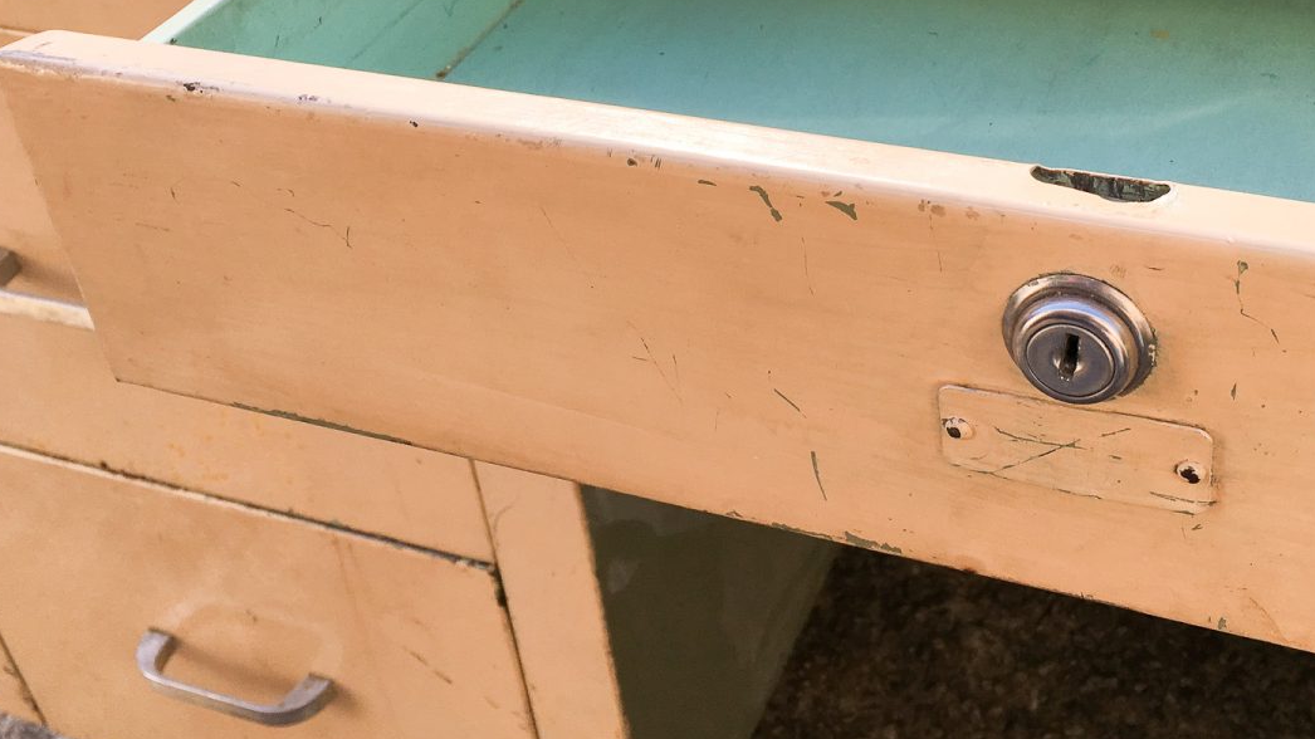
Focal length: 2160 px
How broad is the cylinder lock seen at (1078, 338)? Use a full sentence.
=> The estimated width of the cylinder lock seen at (1078, 338) is 34 mm.
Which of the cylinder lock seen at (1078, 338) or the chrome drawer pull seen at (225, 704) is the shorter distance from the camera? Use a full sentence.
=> Looking at the cylinder lock seen at (1078, 338) and the chrome drawer pull seen at (225, 704), the camera sits closer to the cylinder lock.
